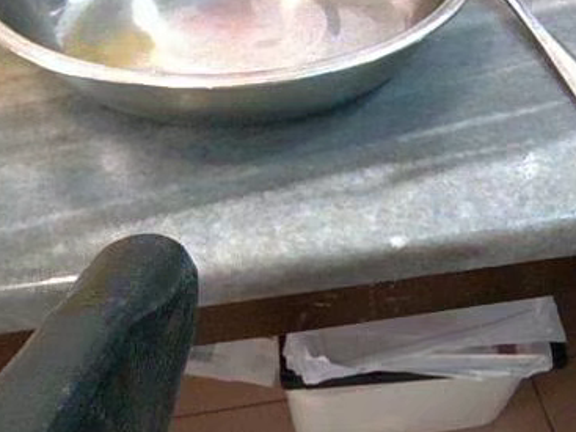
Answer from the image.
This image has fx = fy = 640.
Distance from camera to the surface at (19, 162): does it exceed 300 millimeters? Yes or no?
No.
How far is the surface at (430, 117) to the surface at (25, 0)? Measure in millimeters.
134 millimeters.
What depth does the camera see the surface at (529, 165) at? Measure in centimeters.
17.4 centimeters.
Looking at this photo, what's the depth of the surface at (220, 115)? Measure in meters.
0.186 meters.
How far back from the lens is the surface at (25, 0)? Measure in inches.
8.5 inches.
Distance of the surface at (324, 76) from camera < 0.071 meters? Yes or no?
No.
